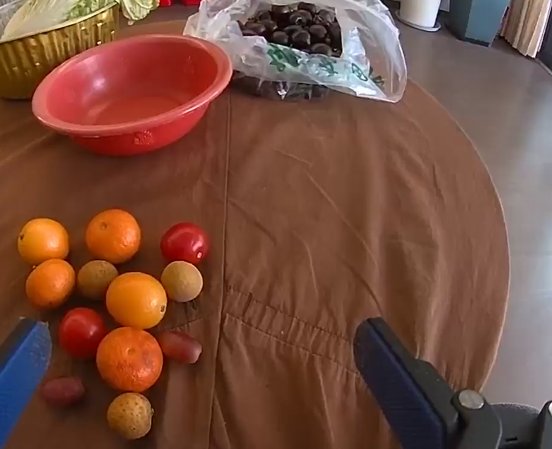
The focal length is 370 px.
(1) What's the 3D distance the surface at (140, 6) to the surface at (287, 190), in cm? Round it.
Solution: 31 cm
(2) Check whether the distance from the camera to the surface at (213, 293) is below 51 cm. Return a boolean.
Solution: True
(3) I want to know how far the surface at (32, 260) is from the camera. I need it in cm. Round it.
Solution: 21 cm
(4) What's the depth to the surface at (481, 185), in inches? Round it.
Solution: 13 in
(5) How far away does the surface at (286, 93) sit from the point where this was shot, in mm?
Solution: 379 mm
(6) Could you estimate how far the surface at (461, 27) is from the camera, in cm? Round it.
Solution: 186 cm
